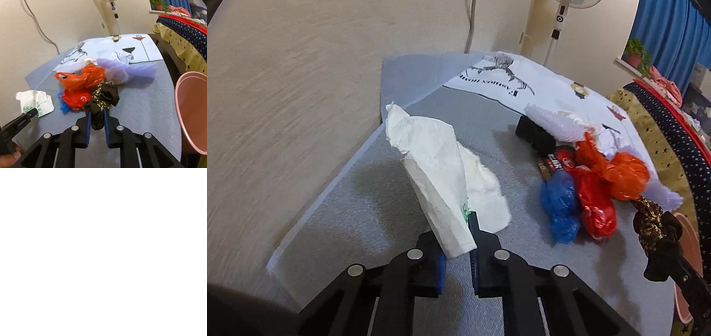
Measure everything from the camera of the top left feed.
Operator: i need the depth for the dark floral cloth seen at x=104, y=98
A: 13 cm
B: 6 cm
Robot: A
Operator: Q: distance between the surface at x=135, y=135 and the dark floral cloth seen at x=104, y=98?
A: 11 cm
B: 7 cm
Robot: B
Operator: depth check: the surface at x=72, y=76 vs the surface at x=46, y=51, which is farther
A: the surface at x=72, y=76
B: the surface at x=46, y=51
Robot: B
Operator: How far are the surface at x=72, y=76 and the surface at x=66, y=117 from each other?
A: 10 cm
B: 5 cm
Robot: A
Operator: How far is the surface at x=150, y=49 located from the surface at x=31, y=36?
A: 26 cm
B: 50 cm
Robot: B
Operator: Give me the depth of the surface at x=31, y=36.
A: 26 cm
B: 15 cm
Robot: A
Operator: From the camera's viewpoint, is the surface at x=135, y=135 closer in than the surface at x=66, y=117?
A: No
B: Yes
Robot: B
Operator: Find which of the surface at x=150, y=49 and the surface at x=91, y=136 lies farther from the camera.
A: the surface at x=91, y=136
B: the surface at x=150, y=49
Robot: B
